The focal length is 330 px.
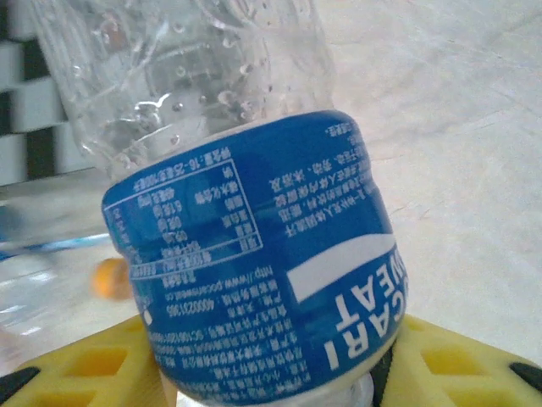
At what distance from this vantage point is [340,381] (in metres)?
0.061

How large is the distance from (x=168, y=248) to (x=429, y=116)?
222mm

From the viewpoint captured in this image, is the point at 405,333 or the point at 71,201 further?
the point at 71,201

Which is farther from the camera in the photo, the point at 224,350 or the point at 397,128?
the point at 397,128

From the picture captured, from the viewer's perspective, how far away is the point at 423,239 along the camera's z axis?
223mm

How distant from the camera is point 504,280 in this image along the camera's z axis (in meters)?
0.209

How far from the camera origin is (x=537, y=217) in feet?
0.682

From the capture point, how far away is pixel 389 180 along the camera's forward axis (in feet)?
0.757

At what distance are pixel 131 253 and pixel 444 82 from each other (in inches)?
9.37

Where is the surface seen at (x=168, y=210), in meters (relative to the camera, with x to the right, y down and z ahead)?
(-0.018, 0.001, 0.060)

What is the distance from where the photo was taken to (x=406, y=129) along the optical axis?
0.757 feet

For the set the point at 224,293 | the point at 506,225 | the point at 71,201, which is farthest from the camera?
the point at 71,201

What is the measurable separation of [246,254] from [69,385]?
39 mm

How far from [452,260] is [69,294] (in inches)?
11.98

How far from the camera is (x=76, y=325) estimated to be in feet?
0.924

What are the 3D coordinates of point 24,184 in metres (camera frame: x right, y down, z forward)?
(-0.186, -0.016, 0.252)

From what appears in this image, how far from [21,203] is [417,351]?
0.931ft

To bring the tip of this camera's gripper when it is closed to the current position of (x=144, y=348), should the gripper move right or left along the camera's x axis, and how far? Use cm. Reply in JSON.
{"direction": "left", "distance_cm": 2.8}

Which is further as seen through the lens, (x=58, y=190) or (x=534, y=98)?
(x=58, y=190)

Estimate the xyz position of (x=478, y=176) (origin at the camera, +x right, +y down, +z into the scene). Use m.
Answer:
(0.139, -0.018, 0.218)

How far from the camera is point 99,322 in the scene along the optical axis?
0.907 ft

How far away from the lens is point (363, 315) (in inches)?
2.51

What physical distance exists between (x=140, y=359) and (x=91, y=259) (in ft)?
0.817

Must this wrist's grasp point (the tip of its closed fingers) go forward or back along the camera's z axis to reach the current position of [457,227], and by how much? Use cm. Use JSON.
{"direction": "forward", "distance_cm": 12.5}

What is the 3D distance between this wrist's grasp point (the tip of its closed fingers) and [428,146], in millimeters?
188

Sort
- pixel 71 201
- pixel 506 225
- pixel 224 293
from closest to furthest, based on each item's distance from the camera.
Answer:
pixel 224 293 → pixel 506 225 → pixel 71 201

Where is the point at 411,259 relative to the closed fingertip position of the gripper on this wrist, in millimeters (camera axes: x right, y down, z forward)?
(96, 2, 131)
